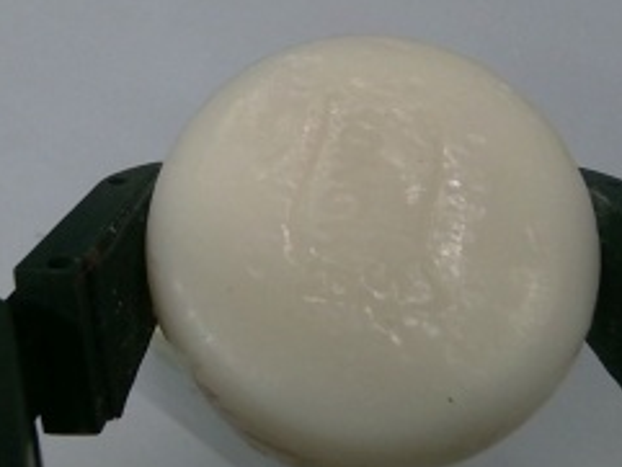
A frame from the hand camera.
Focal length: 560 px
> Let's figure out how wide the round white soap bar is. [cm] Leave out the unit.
6.0
